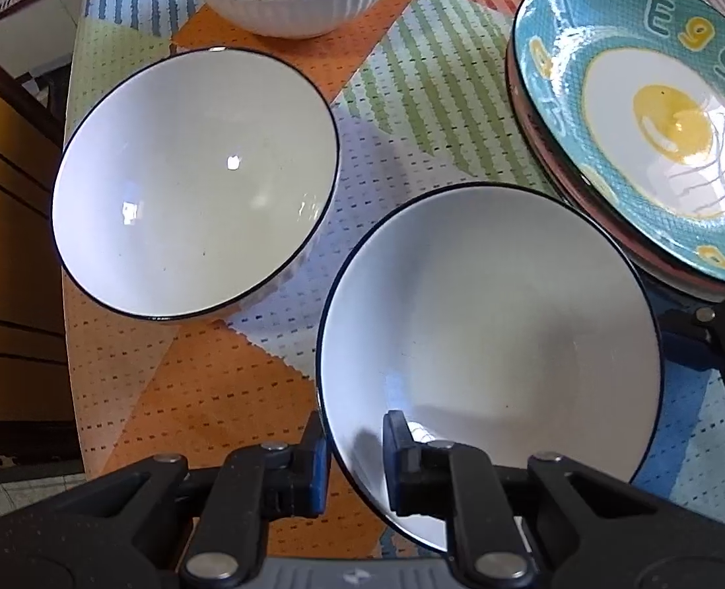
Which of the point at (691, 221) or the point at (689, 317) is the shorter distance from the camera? The point at (689, 317) sits closer.
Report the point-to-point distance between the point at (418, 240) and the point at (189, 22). Somewhere around 23.8 cm.
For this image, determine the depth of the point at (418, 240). The point at (418, 240) sits about 16.1 cm away.
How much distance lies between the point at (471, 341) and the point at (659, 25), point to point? roughly 24.5 cm
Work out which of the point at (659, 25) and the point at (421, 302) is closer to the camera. Pretty sure it's the point at (421, 302).
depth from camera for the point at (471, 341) About 16.9 cm.
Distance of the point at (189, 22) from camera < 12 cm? No.
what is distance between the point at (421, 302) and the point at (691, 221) Around 15.1 cm.
